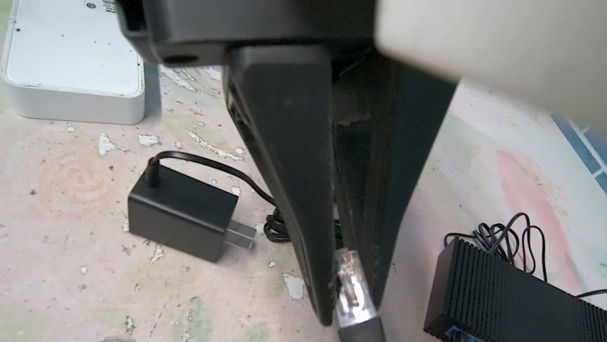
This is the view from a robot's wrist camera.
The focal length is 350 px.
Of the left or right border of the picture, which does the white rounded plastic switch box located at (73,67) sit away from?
right
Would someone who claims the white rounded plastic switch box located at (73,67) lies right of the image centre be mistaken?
yes
